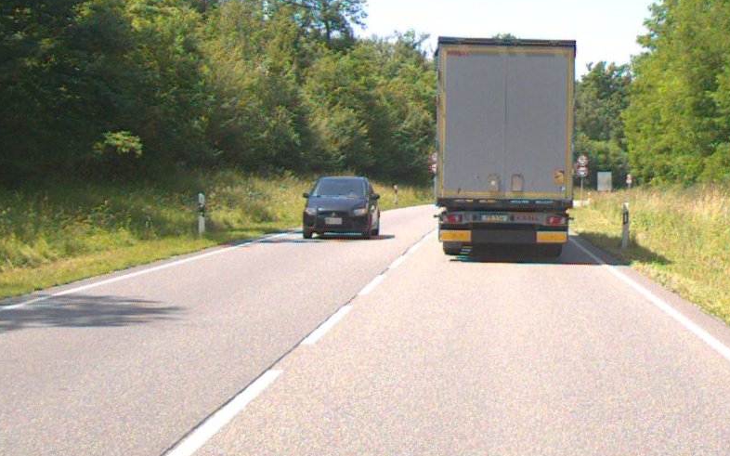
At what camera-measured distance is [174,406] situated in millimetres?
10298

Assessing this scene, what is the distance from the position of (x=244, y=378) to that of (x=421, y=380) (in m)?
1.32

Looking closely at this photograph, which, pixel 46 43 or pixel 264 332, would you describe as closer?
pixel 264 332

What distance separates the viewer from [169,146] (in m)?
53.9

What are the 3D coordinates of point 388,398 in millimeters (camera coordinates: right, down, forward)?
(168, 1126, 10470)

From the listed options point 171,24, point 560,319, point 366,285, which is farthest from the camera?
point 171,24

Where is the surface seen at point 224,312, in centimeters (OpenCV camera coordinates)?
(-156, 90, 1720)

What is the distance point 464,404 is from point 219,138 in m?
56.0

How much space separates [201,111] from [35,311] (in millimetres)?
37717

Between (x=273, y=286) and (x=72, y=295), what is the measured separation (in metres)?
2.94

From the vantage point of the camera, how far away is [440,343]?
1401 cm

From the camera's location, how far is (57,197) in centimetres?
4166

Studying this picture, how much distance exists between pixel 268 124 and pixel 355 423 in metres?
68.5

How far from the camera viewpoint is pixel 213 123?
214 ft

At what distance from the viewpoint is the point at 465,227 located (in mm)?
27443

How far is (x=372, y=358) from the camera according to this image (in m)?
12.8

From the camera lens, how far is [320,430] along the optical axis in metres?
9.18

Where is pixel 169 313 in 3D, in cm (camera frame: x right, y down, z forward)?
(-214, 90, 1706)

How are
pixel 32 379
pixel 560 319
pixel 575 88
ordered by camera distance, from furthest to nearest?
pixel 575 88 > pixel 560 319 > pixel 32 379

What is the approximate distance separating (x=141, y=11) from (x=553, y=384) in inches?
1635

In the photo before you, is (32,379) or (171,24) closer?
(32,379)

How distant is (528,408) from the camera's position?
9972 mm

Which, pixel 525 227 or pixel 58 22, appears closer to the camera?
pixel 525 227
